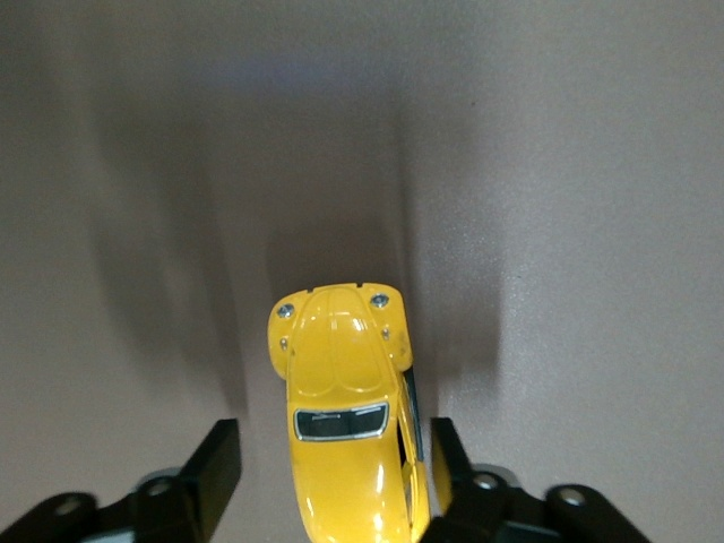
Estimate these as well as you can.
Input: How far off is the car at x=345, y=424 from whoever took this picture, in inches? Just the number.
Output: 5.0
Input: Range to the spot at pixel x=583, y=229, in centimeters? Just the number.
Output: 14.6
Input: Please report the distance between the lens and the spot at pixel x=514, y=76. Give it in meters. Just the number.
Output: 0.138
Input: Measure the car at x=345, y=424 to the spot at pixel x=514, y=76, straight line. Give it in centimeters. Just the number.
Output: 11.9
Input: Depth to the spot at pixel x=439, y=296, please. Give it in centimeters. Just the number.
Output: 15.4
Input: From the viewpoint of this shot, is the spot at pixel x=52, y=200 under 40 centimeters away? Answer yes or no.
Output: Yes
